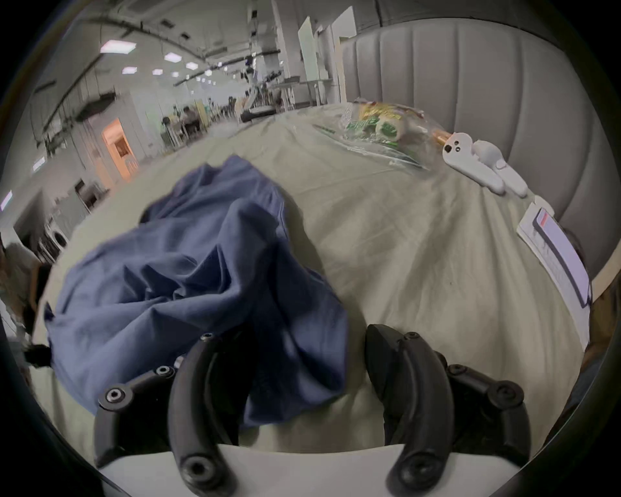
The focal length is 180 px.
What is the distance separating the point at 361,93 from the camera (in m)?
0.542

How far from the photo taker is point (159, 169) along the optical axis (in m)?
0.311
